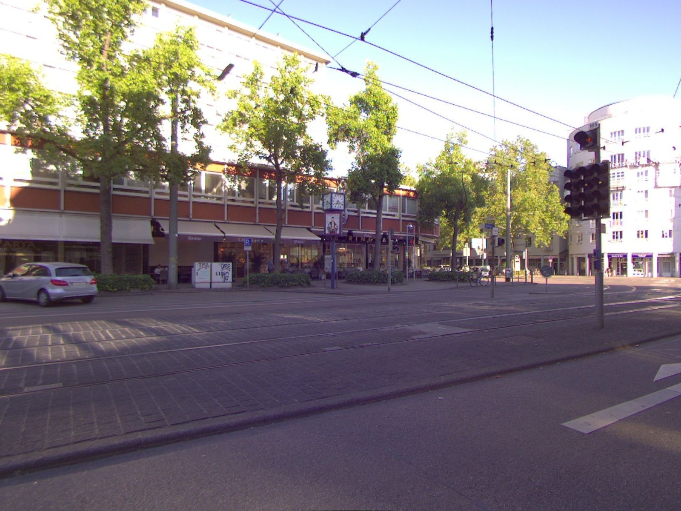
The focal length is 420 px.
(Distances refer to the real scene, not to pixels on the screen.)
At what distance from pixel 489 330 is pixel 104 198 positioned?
770 inches

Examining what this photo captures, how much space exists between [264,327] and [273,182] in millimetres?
23256

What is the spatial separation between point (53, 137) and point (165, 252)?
1021cm

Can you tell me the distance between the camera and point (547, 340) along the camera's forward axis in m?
7.16

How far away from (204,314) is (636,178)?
2691 inches

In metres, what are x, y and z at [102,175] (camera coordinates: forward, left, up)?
(20.77, 11.53, 3.74)

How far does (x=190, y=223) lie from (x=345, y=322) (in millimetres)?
19786

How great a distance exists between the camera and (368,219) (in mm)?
35452

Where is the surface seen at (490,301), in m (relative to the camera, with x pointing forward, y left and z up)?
(14.58, -5.28, -1.55)

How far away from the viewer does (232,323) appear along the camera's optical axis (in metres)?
9.35

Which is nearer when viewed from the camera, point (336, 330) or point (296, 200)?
point (336, 330)

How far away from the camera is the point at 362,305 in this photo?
44.2 ft

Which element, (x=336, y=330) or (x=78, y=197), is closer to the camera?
(x=336, y=330)

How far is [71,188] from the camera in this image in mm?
23754

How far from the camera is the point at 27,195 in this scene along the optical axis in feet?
74.4

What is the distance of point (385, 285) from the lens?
24.6 m

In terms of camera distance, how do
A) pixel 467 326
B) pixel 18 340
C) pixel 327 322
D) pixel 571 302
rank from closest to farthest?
pixel 18 340 < pixel 467 326 < pixel 327 322 < pixel 571 302

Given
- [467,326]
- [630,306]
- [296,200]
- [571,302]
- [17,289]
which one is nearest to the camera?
[467,326]

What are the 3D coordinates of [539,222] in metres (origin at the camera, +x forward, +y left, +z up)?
(66.20, -31.95, 5.11)

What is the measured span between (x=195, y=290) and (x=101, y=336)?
14222mm

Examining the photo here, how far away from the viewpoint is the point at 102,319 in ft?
34.4

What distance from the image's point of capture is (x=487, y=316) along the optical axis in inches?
415

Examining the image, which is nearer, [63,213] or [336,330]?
[336,330]
